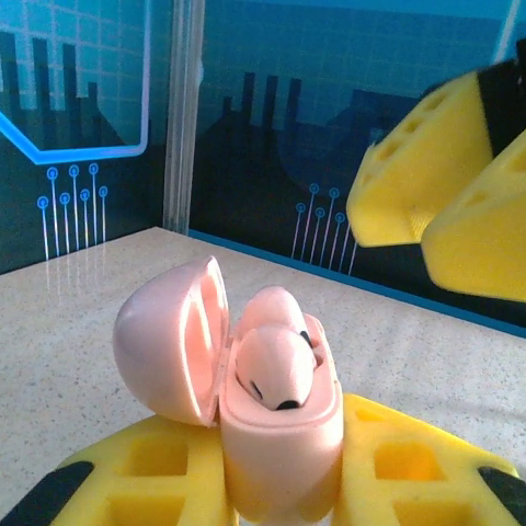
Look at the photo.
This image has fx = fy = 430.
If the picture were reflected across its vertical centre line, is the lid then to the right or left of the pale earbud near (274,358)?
Right
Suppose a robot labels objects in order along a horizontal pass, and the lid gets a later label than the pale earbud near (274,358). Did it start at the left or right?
Right
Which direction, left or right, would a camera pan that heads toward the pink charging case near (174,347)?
Left
